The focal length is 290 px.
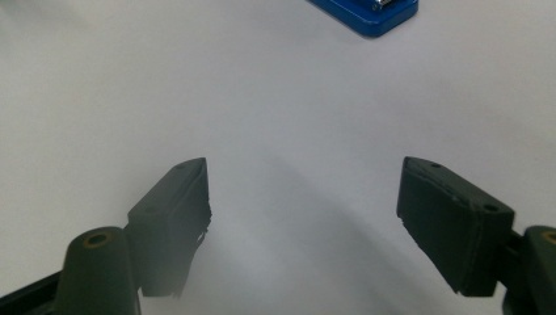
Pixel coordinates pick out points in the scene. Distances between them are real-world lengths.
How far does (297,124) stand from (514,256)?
119mm

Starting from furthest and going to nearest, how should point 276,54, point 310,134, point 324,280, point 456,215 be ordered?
point 276,54, point 310,134, point 324,280, point 456,215

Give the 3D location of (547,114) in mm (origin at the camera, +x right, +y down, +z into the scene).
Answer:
(141, -22, 148)

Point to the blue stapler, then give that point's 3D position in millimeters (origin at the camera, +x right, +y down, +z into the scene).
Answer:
(366,13), at (59, -94, 187)

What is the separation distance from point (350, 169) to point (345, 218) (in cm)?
2.6

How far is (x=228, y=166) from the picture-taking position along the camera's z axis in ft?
0.52

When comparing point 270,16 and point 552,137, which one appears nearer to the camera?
point 552,137

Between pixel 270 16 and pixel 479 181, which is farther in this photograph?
pixel 270 16

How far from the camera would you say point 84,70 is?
21.1 centimetres

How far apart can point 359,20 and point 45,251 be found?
22.7cm

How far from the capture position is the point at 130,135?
0.18m

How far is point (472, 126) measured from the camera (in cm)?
15.1

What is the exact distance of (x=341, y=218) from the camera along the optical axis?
13.7 cm

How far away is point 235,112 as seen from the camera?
0.573 ft

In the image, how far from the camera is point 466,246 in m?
0.07

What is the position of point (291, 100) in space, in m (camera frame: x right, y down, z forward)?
(0.009, -0.035, 0.174)

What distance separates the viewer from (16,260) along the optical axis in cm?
14.7

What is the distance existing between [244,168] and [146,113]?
8.0 centimetres
